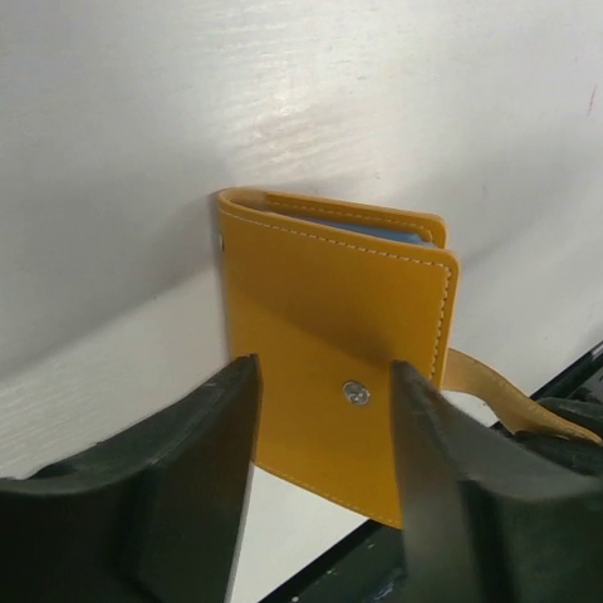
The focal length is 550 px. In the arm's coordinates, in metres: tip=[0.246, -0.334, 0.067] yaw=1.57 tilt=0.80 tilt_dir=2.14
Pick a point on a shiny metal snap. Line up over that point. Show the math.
Shiny metal snap: pixel (356, 392)
Spot straight below the gripper: (245, 312)
Offset right in the picture ≈ 0.016 m
Offset up in the picture ≈ -0.020 m
Picture right, in the arm's axes = (cos(yaw), sin(yaw)) = (cos(1.57), sin(1.57)) = (0.001, 1.000)
Picture up, in the arm's axes = (-sin(yaw), cos(yaw)) = (-1.000, 0.001)
Move = offset right × picture right + offset up × picture up = 0.016 × (0.001, 1.000) + (-0.020) × (-1.000, 0.001) = (0.020, 0.016) m
Goal = tip + move = (0.246, -0.334) + (0.020, 0.016) = (0.266, -0.318) m
Distance to move = √(0.020² + 0.016²) = 0.026 m
Lined up already (within 0.02 m)? 0.026 ≥ 0.02, so no
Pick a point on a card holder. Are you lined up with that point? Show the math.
Card holder: pixel (341, 269)
Spot straight below the gripper: (245, 312)
Offset right in the picture ≈ 0.015 m
Offset up in the picture ≈ 0.021 m
Picture right, in the arm's axes = (cos(yaw), sin(yaw)) = (cos(1.57), sin(1.57)) = (0.001, 1.000)
Picture up, in the arm's axes = (-sin(yaw), cos(yaw)) = (-1.000, 0.001)
Move = offset right × picture right + offset up × picture up = 0.015 × (0.001, 1.000) + 0.021 × (-1.000, 0.001) = (-0.021, 0.015) m
Goal = tip + move = (0.246, -0.334) + (-0.021, 0.015) = (0.225, -0.319) m
Distance to move = √((-0.021)² + 0.015²) = 0.026 m
Lined up (within 0.02 m)? 0.026 ≥ 0.02, so no
